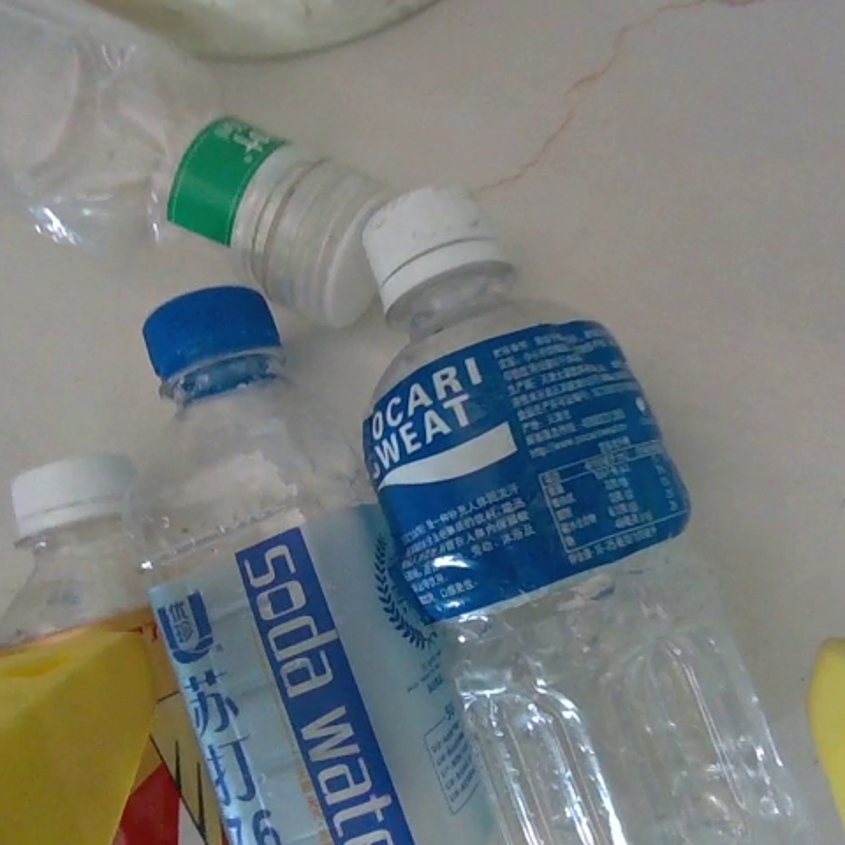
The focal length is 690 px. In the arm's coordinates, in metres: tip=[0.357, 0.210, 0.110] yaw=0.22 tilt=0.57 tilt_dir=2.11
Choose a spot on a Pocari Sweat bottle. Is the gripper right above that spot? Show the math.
Pocari Sweat bottle: at (520, 477)
Where the gripper would land: (517, 617)
Error right in the picture ~ 0.002 m
Error up in the picture ~ 0.025 m
Picture right, in the arm's axes = (cos(yaw), sin(yaw)) = (cos(0.22), sin(0.22)) = (0.976, 0.218)
Picture up, in the arm's axes = (-sin(yaw), cos(yaw)) = (-0.218, 0.976)
Move = error right * picture right + error up * picture up = 0.002 * (0.976, 0.218) + 0.025 * (-0.218, 0.976) = (-0.003, 0.025) m
Goal = tip + move = (0.357, 0.210) + (-0.003, 0.025) = (0.354, 0.235) m
Length of the move = sqrt((-0.003)**2 + 0.025**2) = 0.025 m
Lined up (within 0.02 m)? 0.025 >= 0.02, so no
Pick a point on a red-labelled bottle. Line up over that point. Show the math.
Red-labelled bottle: at (62, 529)
Where the gripper would land: (517, 617)
Error right in the picture ~ -0.117 m
Error up in the picture ~ 0.012 m
Picture right, in the arm's axes = (cos(yaw), sin(yaw)) = (cos(0.22), sin(0.22)) = (0.976, 0.218)
Picture up, in the arm's axes = (-sin(yaw), cos(yaw)) = (-0.218, 0.976)
Move = error right * picture right + error up * picture up = -0.117 * (0.976, 0.218) + 0.012 * (-0.218, 0.976) = (-0.117, -0.014) m
Goal = tip + move = (0.357, 0.210) + (-0.117, -0.014) = (0.240, 0.196) m
Length of the move = sqrt((-0.117)**2 + (-0.014)**2) = 0.118 m
Lined up before moving (within 0.02 m)? 0.118 >= 0.02, so no
